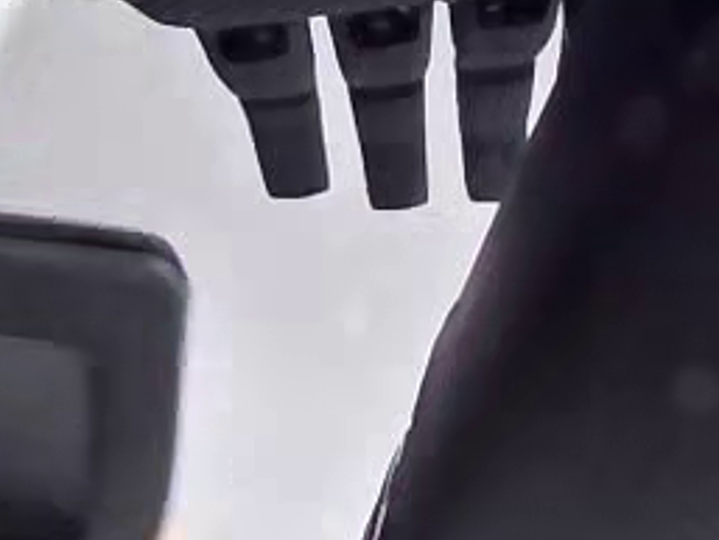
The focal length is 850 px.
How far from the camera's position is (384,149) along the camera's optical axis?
0.181 meters

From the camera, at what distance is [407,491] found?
0.085 meters

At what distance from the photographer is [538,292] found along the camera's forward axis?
6.3 cm

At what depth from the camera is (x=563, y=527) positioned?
0.074 m

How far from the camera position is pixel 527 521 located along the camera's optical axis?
0.075 metres

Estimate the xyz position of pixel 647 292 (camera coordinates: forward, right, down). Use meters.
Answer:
(0.058, 0.021, 0.002)

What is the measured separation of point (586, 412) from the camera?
0.066 m

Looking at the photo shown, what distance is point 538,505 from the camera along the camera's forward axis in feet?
0.240

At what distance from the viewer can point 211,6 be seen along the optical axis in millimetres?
104

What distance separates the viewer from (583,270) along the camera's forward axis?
6.0 centimetres
